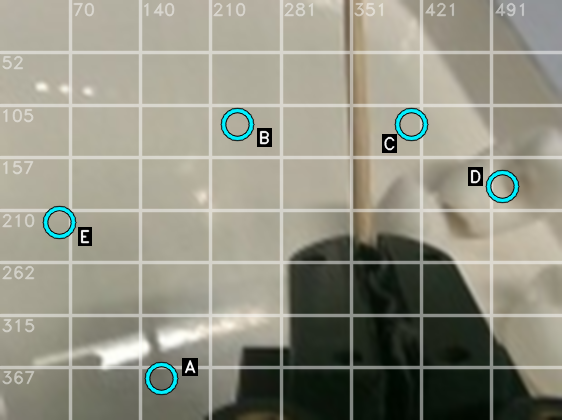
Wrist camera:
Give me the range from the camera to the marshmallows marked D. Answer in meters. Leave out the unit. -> 0.163
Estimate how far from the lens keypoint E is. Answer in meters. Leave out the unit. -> 0.131
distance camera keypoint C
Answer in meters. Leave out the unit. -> 0.190
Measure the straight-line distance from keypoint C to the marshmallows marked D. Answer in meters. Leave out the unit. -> 0.034
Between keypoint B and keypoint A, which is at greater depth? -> keypoint B
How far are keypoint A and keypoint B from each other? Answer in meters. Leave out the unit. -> 0.061
